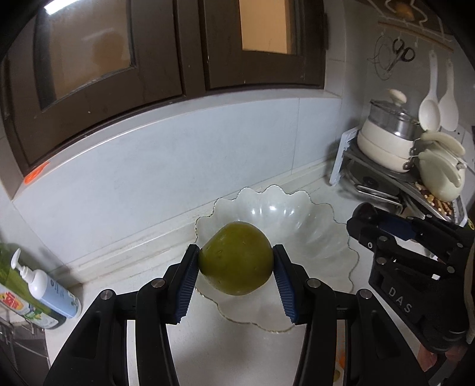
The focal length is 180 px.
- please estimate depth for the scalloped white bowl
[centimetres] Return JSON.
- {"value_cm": 33.1}
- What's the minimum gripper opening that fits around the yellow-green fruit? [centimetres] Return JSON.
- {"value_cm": 4.3}
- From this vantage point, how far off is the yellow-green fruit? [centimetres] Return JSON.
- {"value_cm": 9.2}
